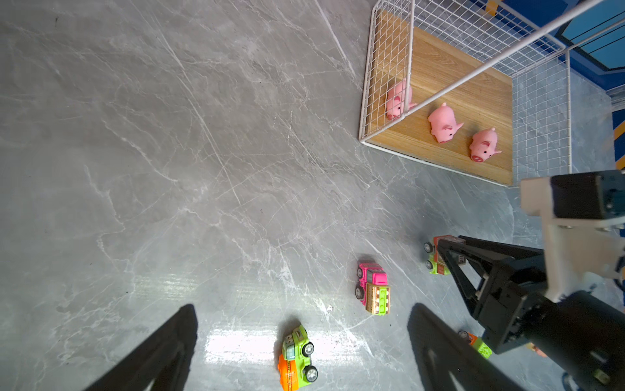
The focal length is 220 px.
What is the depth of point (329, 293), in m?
0.267
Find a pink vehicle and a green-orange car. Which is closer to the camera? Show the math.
Pink vehicle: pixel (372, 289), depth ≈ 25.1 cm
Green-orange car: pixel (298, 373), depth ≈ 22.3 cm
Compare the depths: 22.3 < 25.1
Answer: green-orange car
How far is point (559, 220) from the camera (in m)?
0.164
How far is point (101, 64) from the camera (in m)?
0.215
